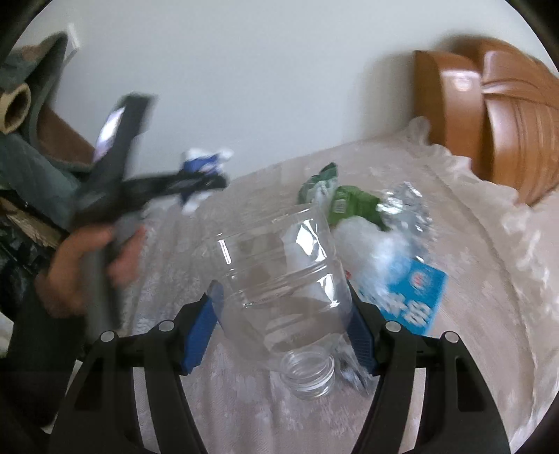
Of the surface at (213, 57) and the surface at (254, 378), the more distant from the viewpoint is the surface at (213, 57).
From the viewpoint of this photo, the surface at (131, 306) is 29.7cm away.
Given the surface at (258, 312) and the surface at (245, 171), the farther one from the lens is the surface at (245, 171).
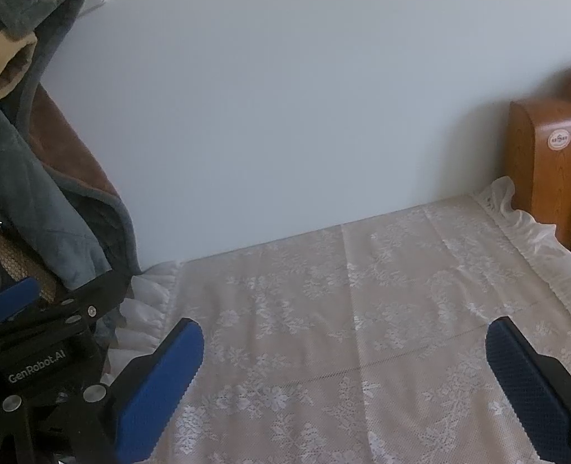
Of the surface at (129, 445) and the surface at (352, 418), the more distant from the viewpoint is the surface at (352, 418).
From the viewpoint of this photo, the surface at (210, 442) is 33.7cm away.
Given the surface at (315, 313) and the surface at (546, 345), the farther one from the lens is the surface at (315, 313).
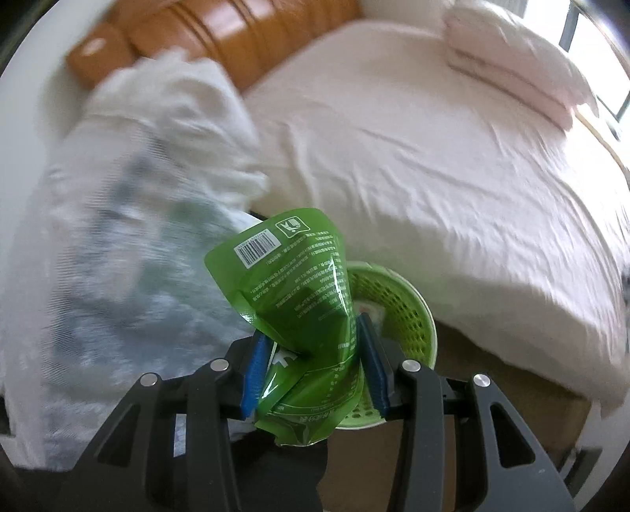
Of the surface at (330, 54) and the surface at (256, 368), the more distant from the viewpoint is the surface at (330, 54).
From the viewpoint of this photo, the surface at (153, 162) is 15.5cm away.
Given the surface at (151, 378) and the surface at (250, 147), the farther one from the lens is the surface at (250, 147).
